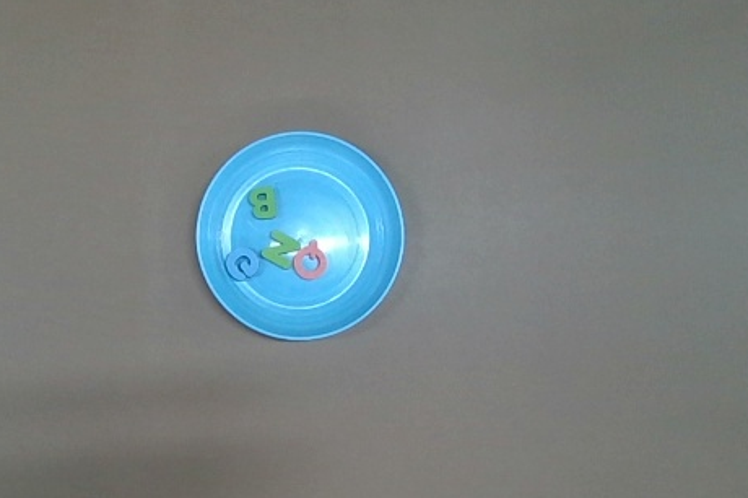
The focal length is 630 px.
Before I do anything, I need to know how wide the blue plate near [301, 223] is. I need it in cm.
~20cm
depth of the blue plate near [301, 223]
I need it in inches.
~24in
